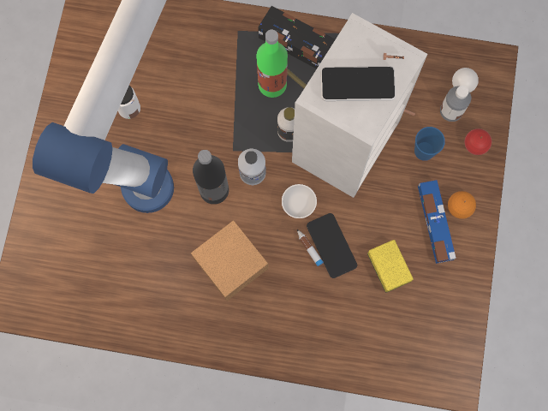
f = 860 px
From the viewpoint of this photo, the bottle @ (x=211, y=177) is 7 feet away.
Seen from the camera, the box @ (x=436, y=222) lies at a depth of 7 feet.
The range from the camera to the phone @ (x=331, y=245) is 7 feet.
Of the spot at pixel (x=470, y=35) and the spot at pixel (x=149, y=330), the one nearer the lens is the spot at pixel (x=149, y=330).
